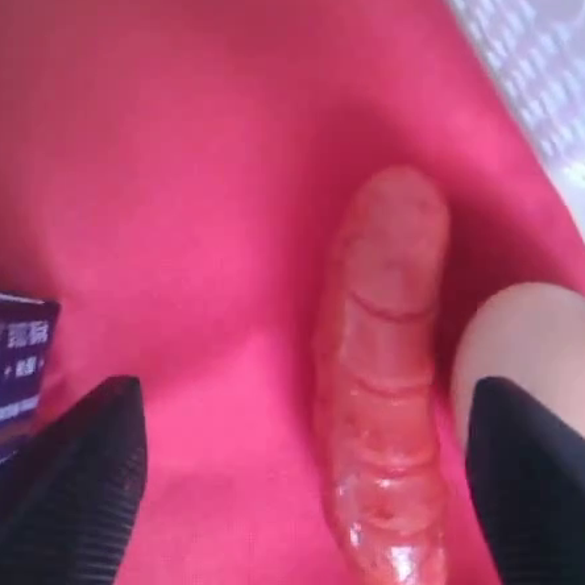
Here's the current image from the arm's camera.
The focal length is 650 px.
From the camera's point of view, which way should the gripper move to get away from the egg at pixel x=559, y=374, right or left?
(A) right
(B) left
(B) left
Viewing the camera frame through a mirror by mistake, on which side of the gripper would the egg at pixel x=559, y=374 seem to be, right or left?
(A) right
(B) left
(B) left
